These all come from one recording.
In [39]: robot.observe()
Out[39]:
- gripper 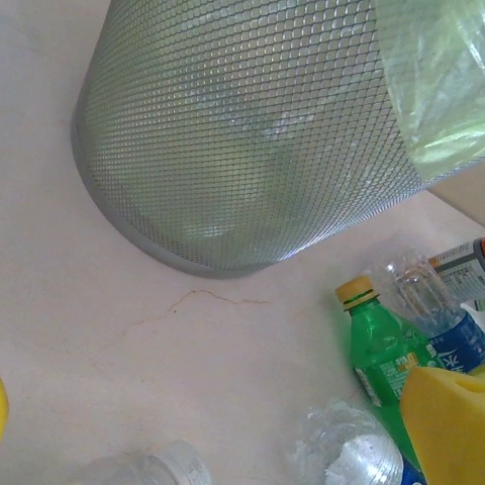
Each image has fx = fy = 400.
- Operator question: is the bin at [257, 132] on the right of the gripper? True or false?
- True
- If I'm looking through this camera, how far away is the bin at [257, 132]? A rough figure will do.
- 171 millimeters
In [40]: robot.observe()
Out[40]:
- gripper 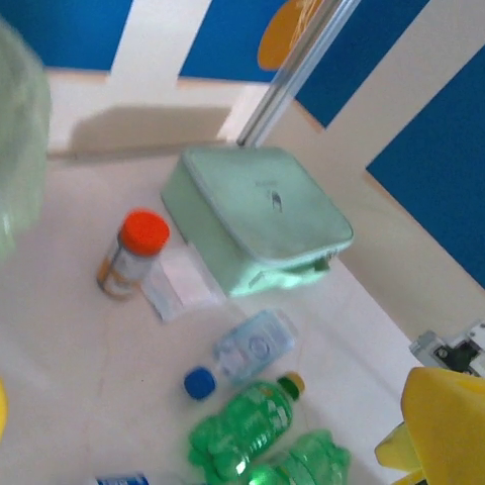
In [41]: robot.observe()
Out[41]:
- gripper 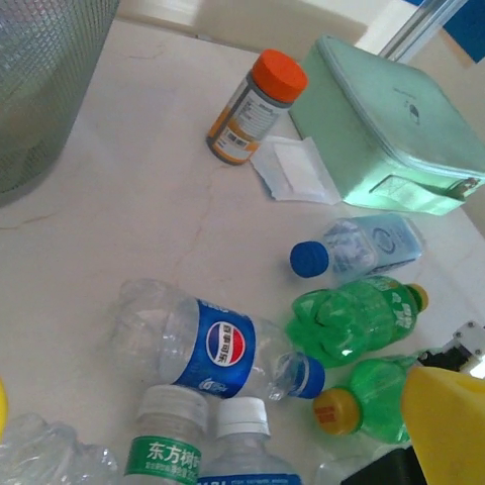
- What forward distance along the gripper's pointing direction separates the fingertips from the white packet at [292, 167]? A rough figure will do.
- 395 millimeters
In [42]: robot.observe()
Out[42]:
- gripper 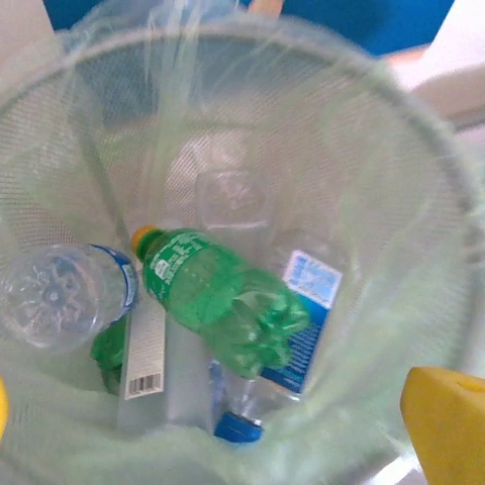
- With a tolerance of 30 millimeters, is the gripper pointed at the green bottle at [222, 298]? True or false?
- False
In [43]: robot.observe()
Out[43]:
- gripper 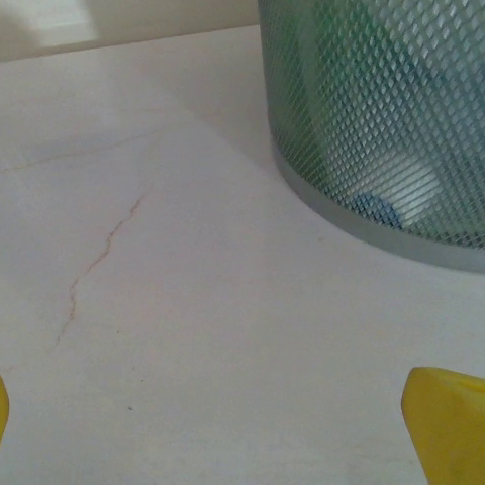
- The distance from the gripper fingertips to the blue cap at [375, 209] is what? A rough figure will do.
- 120 millimeters
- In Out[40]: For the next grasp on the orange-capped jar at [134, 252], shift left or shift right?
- Left
